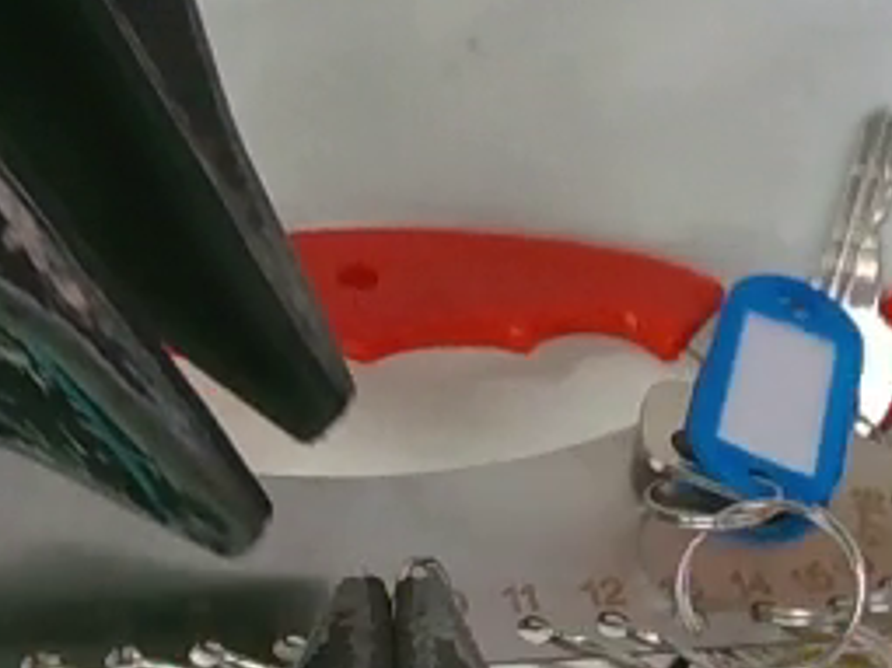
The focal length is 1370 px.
In the picture, is the blue-tagged key further left or further right than the red plastic handle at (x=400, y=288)? Right
So the gripper opens to 0.9 centimeters. Is the blue-tagged key too wide for it? Yep
The red plastic handle won't move. To reach it, does the blue-tagged key go up or down in the image? Up
